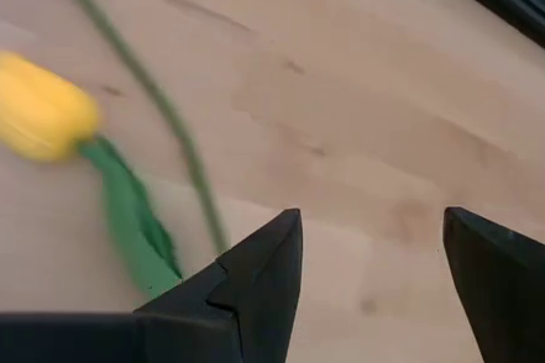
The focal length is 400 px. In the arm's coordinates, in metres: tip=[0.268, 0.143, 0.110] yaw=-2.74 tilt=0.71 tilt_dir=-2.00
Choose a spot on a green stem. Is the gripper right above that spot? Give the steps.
Green stem: pixel (89, 11)
Going straight down, the gripper lands at: (229, 217)
Error right in the picture ~ -0.070 m
Error up in the picture ~ 0.099 m
Picture right, in the arm's axes = (cos(yaw), sin(yaw)) = (cos(-2.74), sin(-2.74)) = (-0.920, -0.391)
Picture up, in the arm's axes = (-sin(yaw), cos(yaw)) = (0.391, -0.920)
Move = error right * picture right + error up * picture up = -0.070 * (-0.920, -0.391) + 0.099 * (0.391, -0.920) = (0.103, -0.064) m
Target = tip + move = (0.268, 0.143) + (0.103, -0.064) = (0.371, 0.079) m
Distance to move = sqrt(0.103**2 + (-0.064)**2) = 0.121 m
Lined up (within 0.02 m)? 0.121 >= 0.02, so no
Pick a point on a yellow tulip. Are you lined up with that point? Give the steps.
Yellow tulip: pixel (40, 114)
Going straight down, the gripper lands at: (229, 217)
Error right in the picture ~ -0.084 m
Error up in the picture ~ 0.043 m
Picture right, in the arm's axes = (cos(yaw), sin(yaw)) = (cos(-2.74), sin(-2.74)) = (-0.920, -0.391)
Picture up, in the arm's axes = (-sin(yaw), cos(yaw)) = (0.391, -0.920)
Move = error right * picture right + error up * picture up = -0.084 * (-0.920, -0.391) + 0.043 * (0.391, -0.920) = (0.094, -0.007) m
Target = tip + move = (0.268, 0.143) + (0.094, -0.007) = (0.362, 0.136) m
Distance to move = sqrt(0.094**2 + (-0.007)**2) = 0.094 m
Lined up (within 0.02 m)? 0.094 >= 0.02, so no
